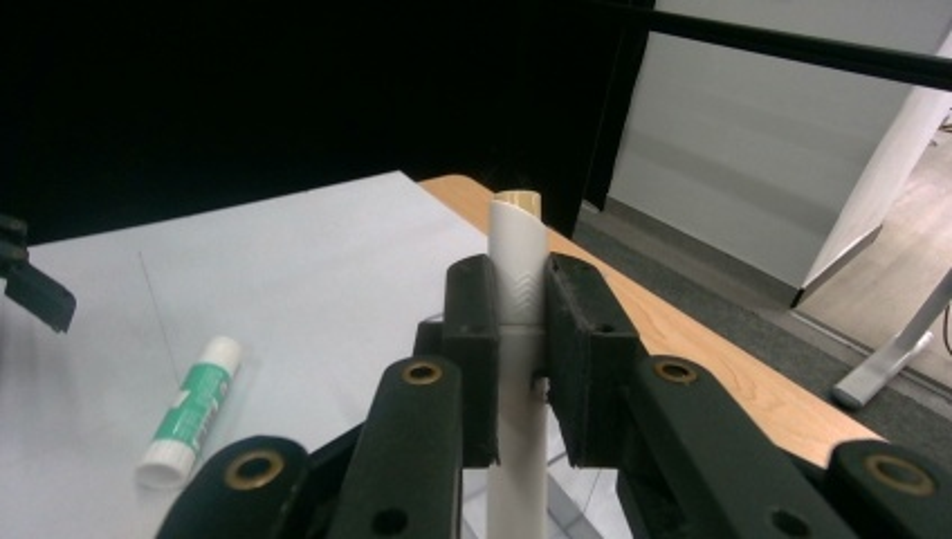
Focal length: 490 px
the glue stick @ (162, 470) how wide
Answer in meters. Around 0.022 meters, I'd say.
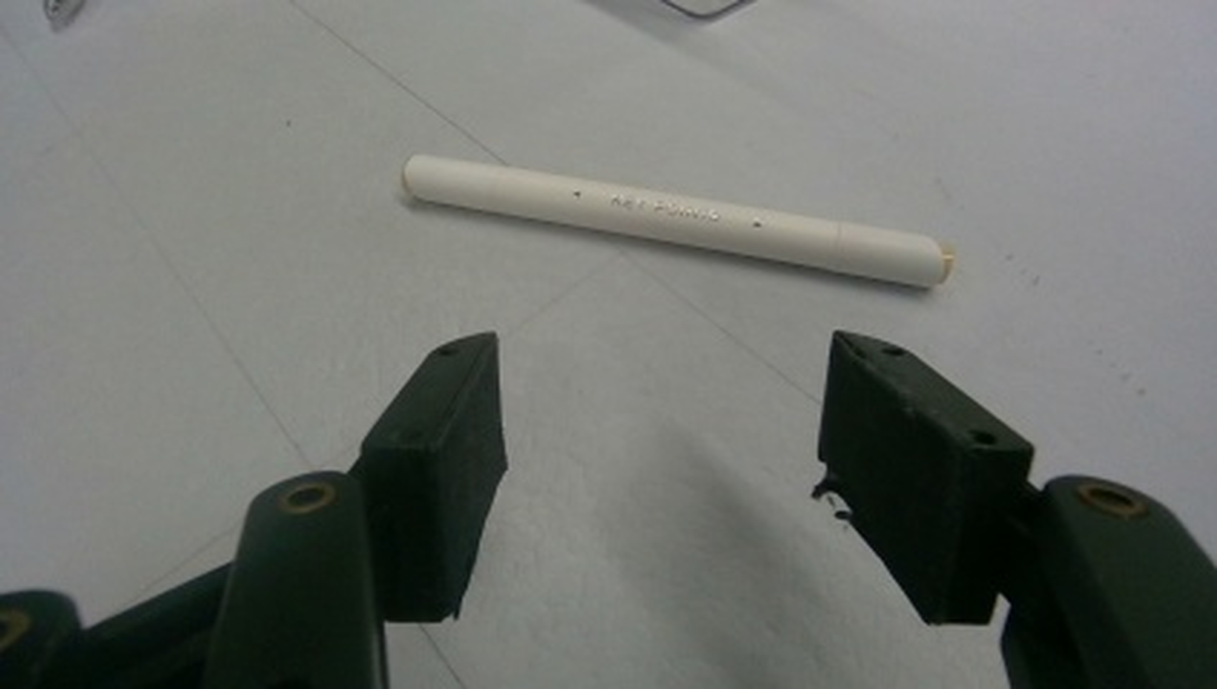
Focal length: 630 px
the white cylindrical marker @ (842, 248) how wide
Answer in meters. Around 0.013 meters, I'd say.
